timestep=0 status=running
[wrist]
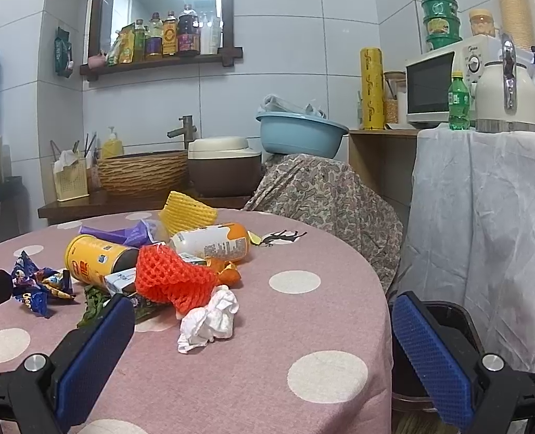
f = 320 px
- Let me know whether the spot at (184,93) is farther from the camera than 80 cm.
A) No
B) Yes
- B) Yes
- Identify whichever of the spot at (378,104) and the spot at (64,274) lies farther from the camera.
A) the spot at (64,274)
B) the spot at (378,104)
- B) the spot at (378,104)
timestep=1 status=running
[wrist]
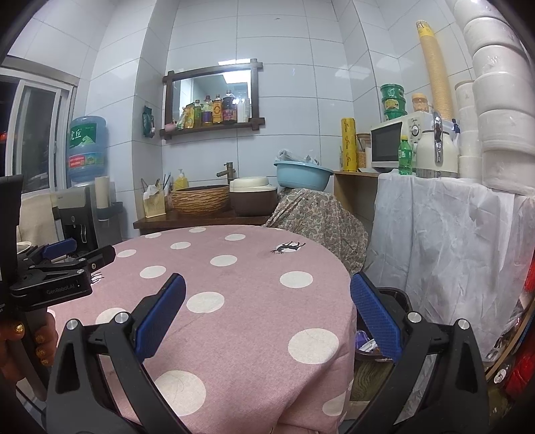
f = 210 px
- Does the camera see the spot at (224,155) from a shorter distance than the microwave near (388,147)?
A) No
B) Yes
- A) No
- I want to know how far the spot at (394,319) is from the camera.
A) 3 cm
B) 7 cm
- B) 7 cm
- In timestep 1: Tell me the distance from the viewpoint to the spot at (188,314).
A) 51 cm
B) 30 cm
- B) 30 cm
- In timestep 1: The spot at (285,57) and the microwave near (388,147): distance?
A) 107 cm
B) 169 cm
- A) 107 cm
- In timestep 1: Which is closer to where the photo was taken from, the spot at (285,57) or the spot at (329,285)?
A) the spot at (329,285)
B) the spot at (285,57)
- A) the spot at (329,285)
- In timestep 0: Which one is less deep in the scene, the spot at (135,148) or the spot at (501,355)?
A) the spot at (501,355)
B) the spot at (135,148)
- A) the spot at (501,355)
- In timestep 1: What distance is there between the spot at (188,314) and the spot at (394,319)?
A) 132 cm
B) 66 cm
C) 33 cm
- C) 33 cm
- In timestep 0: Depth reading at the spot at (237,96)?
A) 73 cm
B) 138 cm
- B) 138 cm
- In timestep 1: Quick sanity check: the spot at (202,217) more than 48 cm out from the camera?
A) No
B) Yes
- B) Yes
